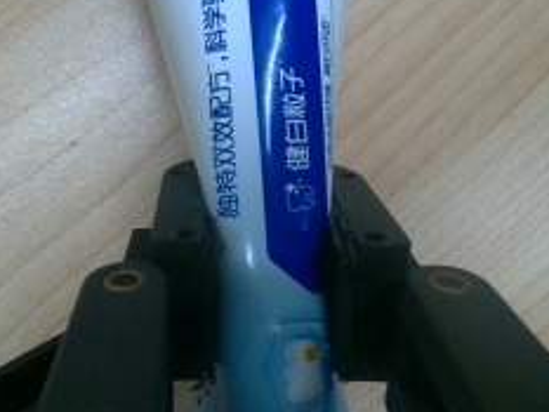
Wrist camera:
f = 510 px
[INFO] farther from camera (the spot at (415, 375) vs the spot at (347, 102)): The spot at (347, 102)
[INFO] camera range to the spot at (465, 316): 7 cm
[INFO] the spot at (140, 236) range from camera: 9 cm
